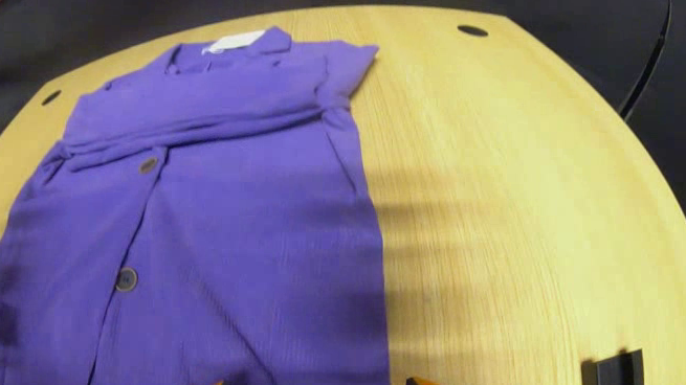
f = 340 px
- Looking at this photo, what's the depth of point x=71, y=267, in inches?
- 8.1 inches
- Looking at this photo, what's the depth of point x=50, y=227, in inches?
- 9.1 inches
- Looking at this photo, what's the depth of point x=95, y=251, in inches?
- 8.5 inches
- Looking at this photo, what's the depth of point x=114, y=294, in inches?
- 7.6 inches
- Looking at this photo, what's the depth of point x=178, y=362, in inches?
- 6.6 inches
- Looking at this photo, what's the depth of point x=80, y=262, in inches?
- 8.2 inches
